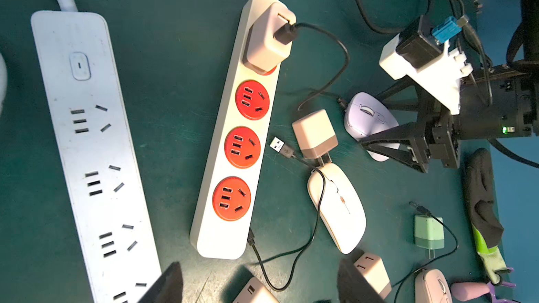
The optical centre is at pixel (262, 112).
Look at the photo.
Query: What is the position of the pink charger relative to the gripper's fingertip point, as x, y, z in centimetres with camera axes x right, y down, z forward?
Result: 0.7, -11.7, 8.7
